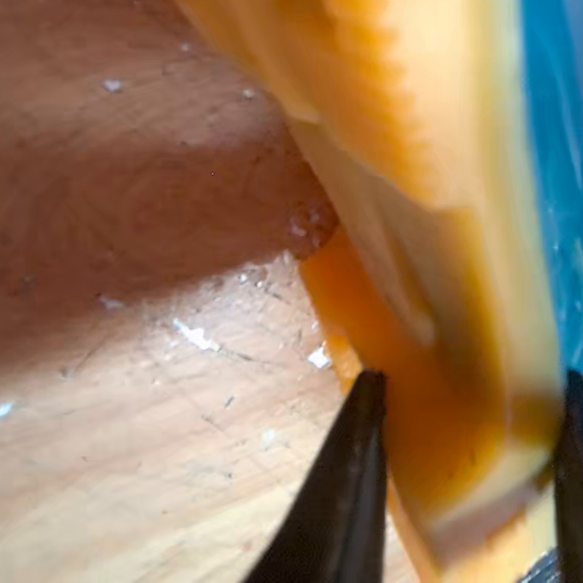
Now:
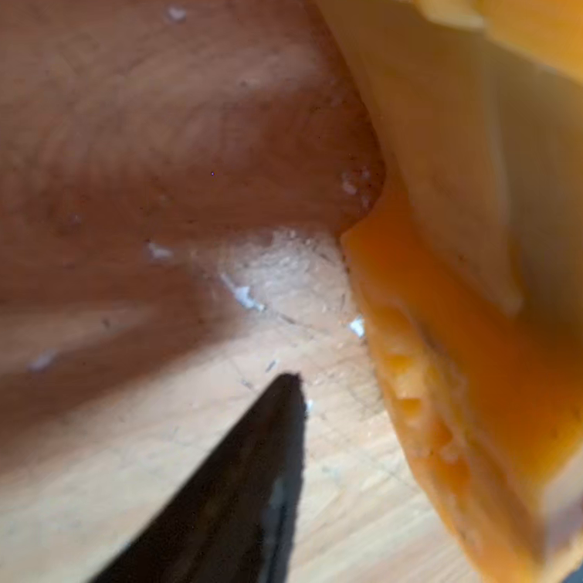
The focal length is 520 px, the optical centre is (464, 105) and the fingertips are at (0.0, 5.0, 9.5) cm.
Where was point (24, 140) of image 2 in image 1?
out of view
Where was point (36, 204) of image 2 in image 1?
out of view
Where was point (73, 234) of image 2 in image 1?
[25, 293]
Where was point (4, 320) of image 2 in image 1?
out of view
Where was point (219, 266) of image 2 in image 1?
[172, 313]
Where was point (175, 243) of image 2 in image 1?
[126, 295]
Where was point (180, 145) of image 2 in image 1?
[124, 205]
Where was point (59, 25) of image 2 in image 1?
out of view
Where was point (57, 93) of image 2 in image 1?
[1, 167]
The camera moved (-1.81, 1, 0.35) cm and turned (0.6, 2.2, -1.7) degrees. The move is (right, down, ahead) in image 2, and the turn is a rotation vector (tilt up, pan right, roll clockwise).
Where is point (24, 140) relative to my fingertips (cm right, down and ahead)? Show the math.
Same point in image 1: out of view, so can't triangulate
Depth ≈ 7.9 cm
Right of the camera = (x − centre x) × depth ÷ focal length = (24 − 464) × 7.9 ÷ 520 = -6.7 cm
Down from the camera = (y − centre y) × depth ÷ focal length = (140 − 105) × 7.9 ÷ 520 = 0.5 cm
Offset = (right, down, depth) − fingertips = (-6.7, 0.5, 7.9) − (0.0, 5.0, 9.5) = (-6.7, -4.5, -1.6) cm
If I closed now, would that point be between the fingertips? no
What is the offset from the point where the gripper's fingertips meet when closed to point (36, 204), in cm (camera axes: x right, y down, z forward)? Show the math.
Same point in image 1: out of view, so can't triangulate
Depth ≈ 8.2 cm
Right of the camera = (x − centre x) × depth ÷ focal length = (36 − 464) × 8.2 ÷ 520 = -6.7 cm
Down from the camera = (y − centre y) × depth ÷ focal length = (204 − 105) × 8.2 ÷ 520 = 1.6 cm
Offset = (right, down, depth) − fingertips = (-6.7, 1.6, 8.2) − (0.0, 5.0, 9.5) = (-6.7, -3.4, -1.3) cm
If I closed now, would that point be between the fingertips? no
